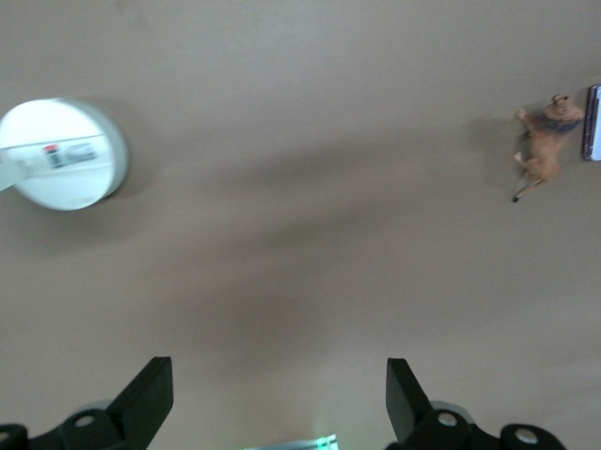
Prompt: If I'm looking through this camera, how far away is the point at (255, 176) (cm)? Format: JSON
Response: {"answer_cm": 43.5}

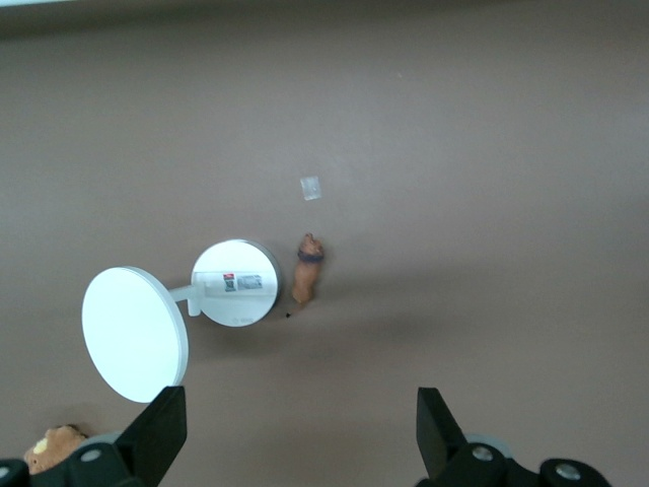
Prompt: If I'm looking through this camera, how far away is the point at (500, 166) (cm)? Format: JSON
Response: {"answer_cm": 53.7}

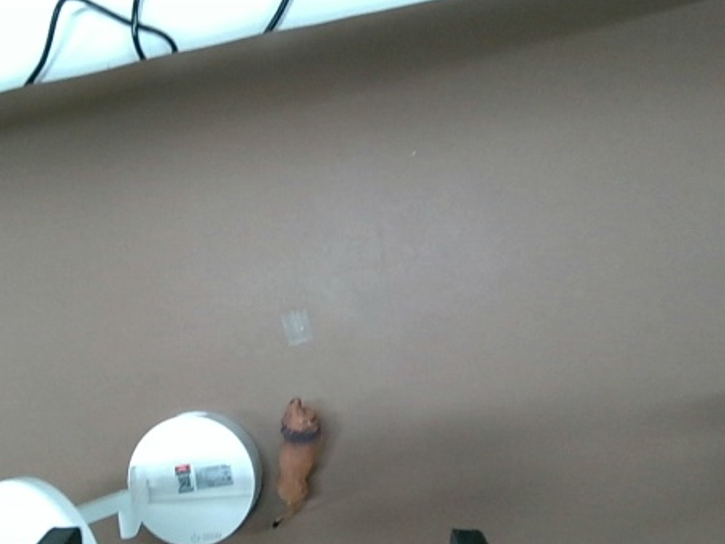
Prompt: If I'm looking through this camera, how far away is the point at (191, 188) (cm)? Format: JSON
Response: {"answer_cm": 58.9}

